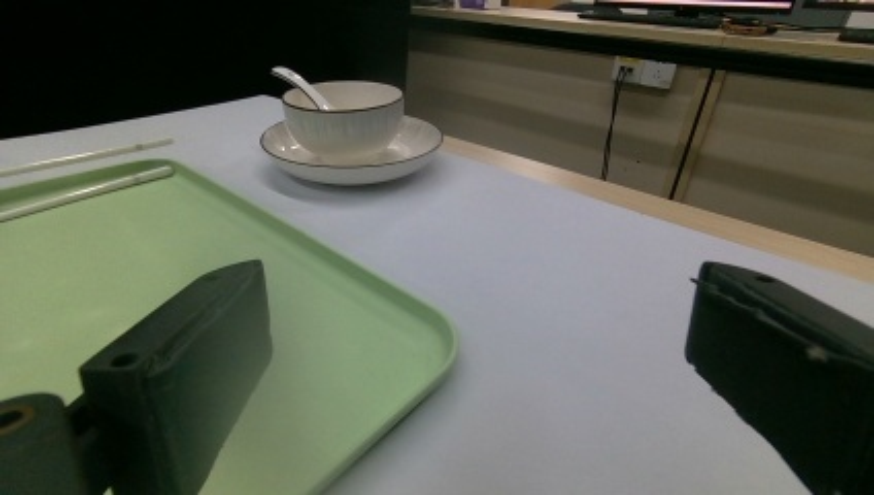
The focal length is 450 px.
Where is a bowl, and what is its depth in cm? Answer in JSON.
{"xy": [347, 133], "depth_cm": 39.1}
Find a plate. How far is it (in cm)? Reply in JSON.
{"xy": [378, 166], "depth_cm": 38.9}
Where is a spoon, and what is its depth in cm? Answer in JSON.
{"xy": [287, 75], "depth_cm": 44.3}
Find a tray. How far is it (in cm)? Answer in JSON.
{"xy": [102, 254], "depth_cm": 29.9}
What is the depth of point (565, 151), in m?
1.625
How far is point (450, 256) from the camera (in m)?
0.323
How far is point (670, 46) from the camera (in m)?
1.251
